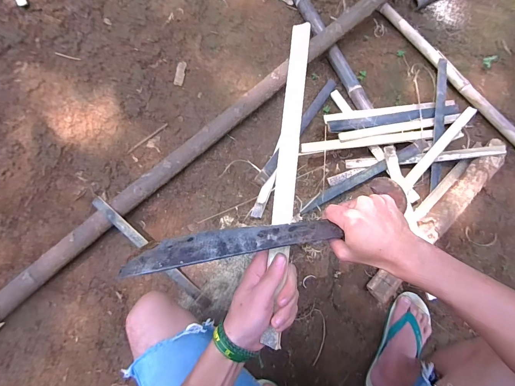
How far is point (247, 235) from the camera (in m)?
0.360
